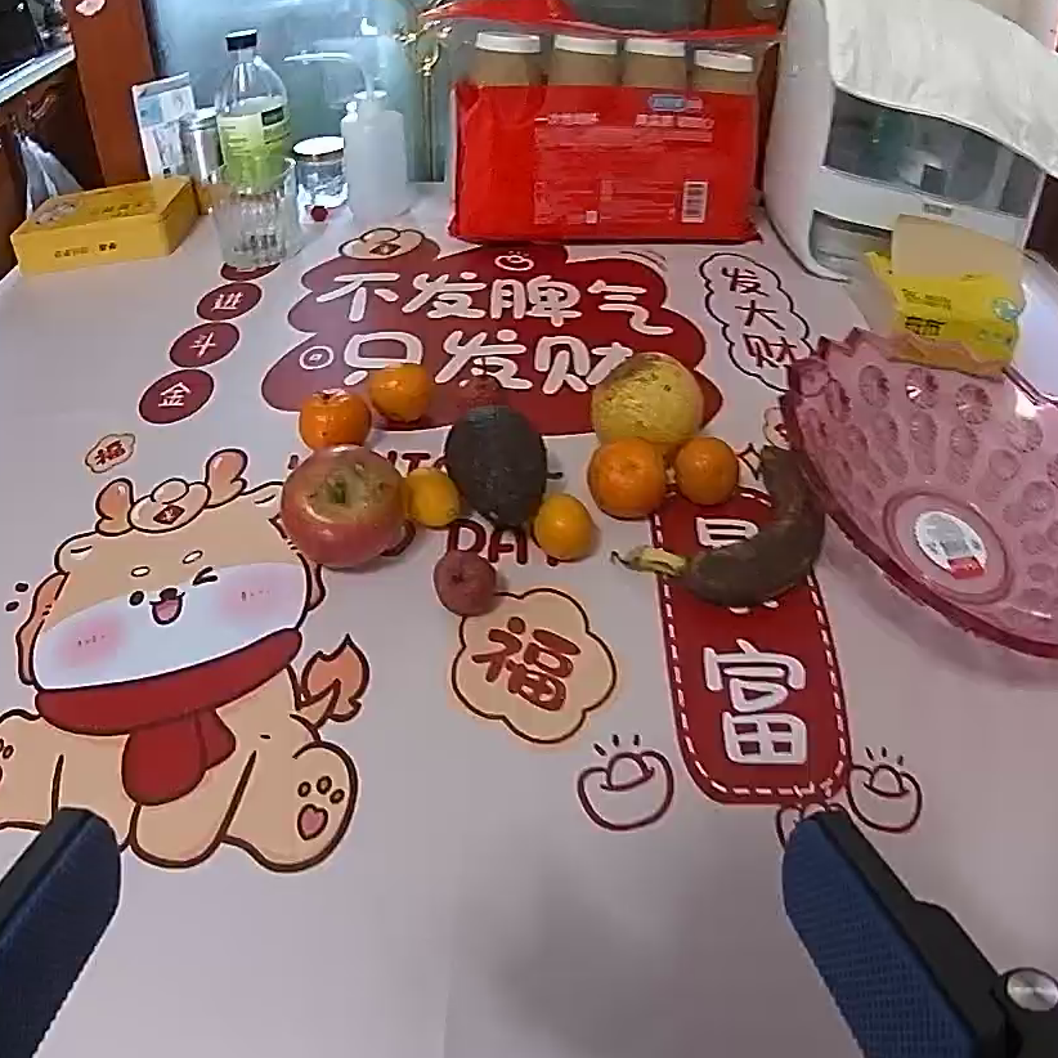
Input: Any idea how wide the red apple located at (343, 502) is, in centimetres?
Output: ~6.5 cm.
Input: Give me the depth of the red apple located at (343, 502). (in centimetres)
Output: ~40.0 cm.
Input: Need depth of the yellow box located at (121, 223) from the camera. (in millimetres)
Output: ~670 mm.
